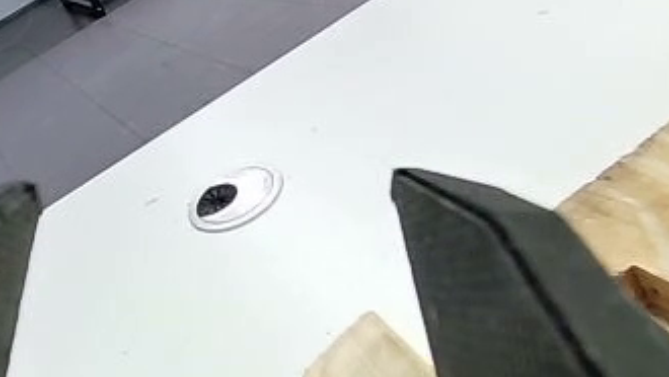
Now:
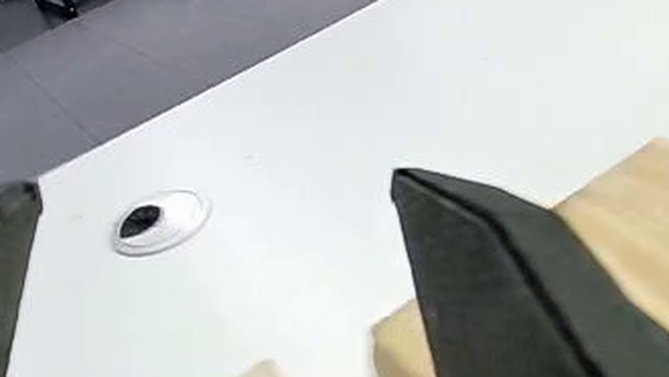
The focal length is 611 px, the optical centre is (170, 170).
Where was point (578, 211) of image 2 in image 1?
[667, 144]
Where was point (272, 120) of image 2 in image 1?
[332, 93]
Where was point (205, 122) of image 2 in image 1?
[265, 101]
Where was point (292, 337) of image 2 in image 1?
[384, 292]
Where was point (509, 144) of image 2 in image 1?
[578, 94]
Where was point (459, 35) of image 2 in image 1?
out of view
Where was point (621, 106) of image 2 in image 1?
out of view
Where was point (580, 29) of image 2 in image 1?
out of view
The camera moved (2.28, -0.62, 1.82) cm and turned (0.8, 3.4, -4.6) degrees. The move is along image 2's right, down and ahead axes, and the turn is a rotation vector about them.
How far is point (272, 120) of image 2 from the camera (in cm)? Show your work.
In image 1: (332, 93)
Lens distortion: small
With the camera's turn undone = (332, 93) rotated by (-0.8, -3.4, 4.6) degrees = (299, 114)
Parallax in x = 299 − 272 = 27 px
Pixels from centre = 299 − 170 = 129 px
Depth = (focal length × move right − pixels from centre × move ahead) ÷ parallax = (611 × 2.28 − 129 × 1.82) ÷ 27 = (1393.08 − 234.78) ÷ 27 = 1158.3 ÷ 27 = 42.9 cm
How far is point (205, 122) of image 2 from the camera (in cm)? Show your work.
In image 1: (265, 101)
Lens distortion: small
With the camera's turn undone = (265, 101) rotated by (-0.8, -3.4, 4.6) degrees = (233, 116)
Parallax in x = 233 − 205 = 28 px
Pixels from centre = 233 − 170 = 63 px
Depth = (focal length × move right − pixels from centre × move ahead) ÷ parallax = (611 × 2.28 − 63 × 1.82) ÷ 28 = (1393.08 − 114.66) ÷ 28 = 1278.42 ÷ 28 = 45.7 cm
